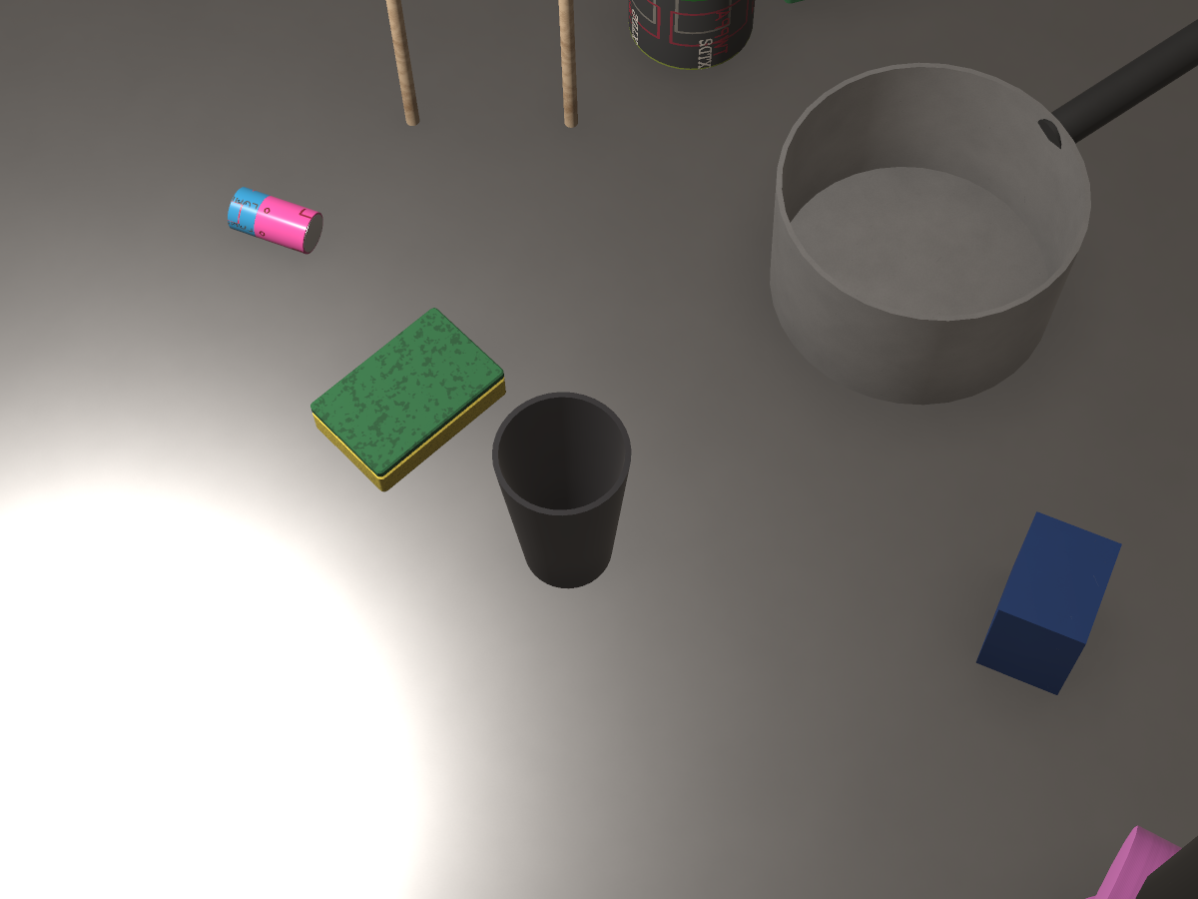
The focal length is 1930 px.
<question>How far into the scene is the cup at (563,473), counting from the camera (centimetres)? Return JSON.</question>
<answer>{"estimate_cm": 103.1}</answer>
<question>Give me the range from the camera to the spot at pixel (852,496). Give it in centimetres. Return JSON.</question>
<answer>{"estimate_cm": 106.8}</answer>
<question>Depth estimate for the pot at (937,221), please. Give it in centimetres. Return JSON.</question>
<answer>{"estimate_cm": 114.7}</answer>
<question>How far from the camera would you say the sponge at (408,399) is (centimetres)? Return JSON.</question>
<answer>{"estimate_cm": 107.1}</answer>
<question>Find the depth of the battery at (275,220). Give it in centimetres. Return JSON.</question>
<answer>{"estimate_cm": 112.9}</answer>
